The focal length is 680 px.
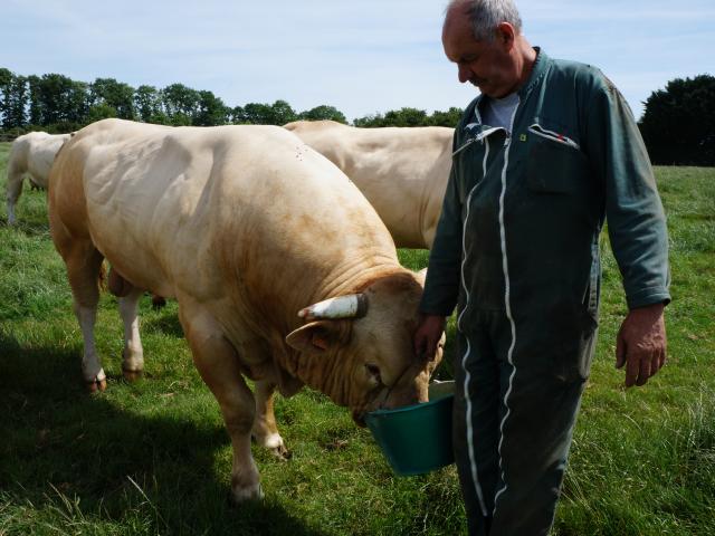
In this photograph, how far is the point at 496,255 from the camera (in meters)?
2.86

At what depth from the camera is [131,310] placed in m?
6.64

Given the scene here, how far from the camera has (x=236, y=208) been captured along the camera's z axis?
4.26 meters

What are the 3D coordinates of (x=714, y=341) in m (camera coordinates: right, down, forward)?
(3.86, 0.79, 7.33)

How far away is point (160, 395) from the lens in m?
6.02

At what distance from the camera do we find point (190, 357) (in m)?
6.79

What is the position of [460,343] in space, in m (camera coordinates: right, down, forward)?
(0.49, 0.36, 3.22)

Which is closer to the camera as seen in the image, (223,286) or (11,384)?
(223,286)

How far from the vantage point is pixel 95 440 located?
4973 mm

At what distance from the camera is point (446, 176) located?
7.88m

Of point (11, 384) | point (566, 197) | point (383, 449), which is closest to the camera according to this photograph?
point (566, 197)

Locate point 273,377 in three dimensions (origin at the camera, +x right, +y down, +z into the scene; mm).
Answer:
(-582, 759, 4672)

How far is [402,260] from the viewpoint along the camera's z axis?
33.5 ft

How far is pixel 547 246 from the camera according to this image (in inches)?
109

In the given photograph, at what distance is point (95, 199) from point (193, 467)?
2350 mm

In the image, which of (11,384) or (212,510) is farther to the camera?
(11,384)

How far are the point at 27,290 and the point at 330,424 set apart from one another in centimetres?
497

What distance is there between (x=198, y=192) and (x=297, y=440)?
2.09m

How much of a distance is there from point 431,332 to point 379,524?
1321 mm

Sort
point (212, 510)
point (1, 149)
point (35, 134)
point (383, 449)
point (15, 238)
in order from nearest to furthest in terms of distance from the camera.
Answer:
point (383, 449) < point (212, 510) < point (15, 238) < point (35, 134) < point (1, 149)

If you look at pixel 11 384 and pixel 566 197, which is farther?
pixel 11 384

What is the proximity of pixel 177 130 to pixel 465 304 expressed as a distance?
3.22m

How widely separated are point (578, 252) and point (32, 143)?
1746 cm
